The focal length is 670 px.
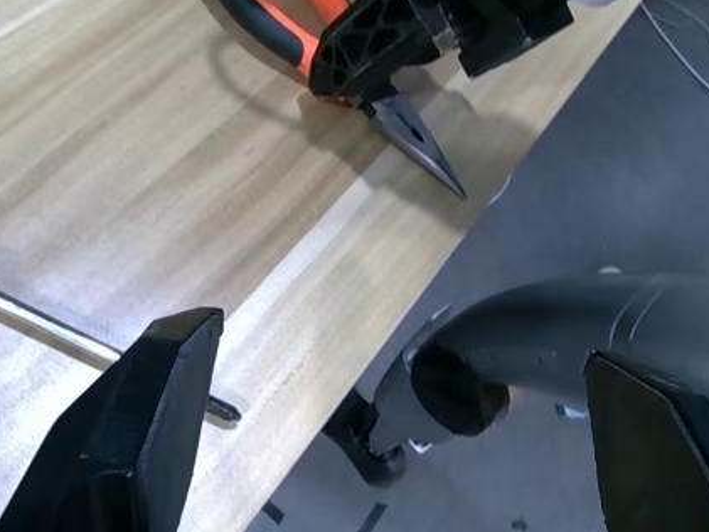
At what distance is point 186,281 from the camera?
259 millimetres

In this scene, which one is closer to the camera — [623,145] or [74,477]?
[74,477]

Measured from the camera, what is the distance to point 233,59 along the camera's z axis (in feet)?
1.026

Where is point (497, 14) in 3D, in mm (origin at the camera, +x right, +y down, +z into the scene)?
(51, -90, 243)

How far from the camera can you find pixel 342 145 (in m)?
0.310

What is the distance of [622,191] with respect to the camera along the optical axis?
128.2 cm

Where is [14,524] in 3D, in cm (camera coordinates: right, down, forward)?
(-3.7, 2.8, 6.9)

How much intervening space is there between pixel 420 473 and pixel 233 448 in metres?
0.714

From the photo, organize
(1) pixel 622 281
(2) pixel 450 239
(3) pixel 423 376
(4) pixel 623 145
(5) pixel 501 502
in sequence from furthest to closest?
(4) pixel 623 145, (5) pixel 501 502, (3) pixel 423 376, (1) pixel 622 281, (2) pixel 450 239

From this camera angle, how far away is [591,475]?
3.233ft

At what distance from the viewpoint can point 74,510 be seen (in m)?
0.072

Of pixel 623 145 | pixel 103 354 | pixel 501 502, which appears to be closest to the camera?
pixel 103 354

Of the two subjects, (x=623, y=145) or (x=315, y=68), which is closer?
(x=315, y=68)

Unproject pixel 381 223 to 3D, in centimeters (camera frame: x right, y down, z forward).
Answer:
(1.1, -1.9, 29.9)

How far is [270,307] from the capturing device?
265 mm

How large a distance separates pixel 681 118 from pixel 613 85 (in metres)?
0.170

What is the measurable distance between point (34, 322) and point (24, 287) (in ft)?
0.051

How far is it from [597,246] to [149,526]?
1.216m

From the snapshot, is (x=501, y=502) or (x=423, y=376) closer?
(x=423, y=376)

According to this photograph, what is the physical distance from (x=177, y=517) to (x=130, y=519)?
0.021 meters

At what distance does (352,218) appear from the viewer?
0.296 m

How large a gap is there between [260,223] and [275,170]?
0.090ft

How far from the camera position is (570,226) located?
1201 mm
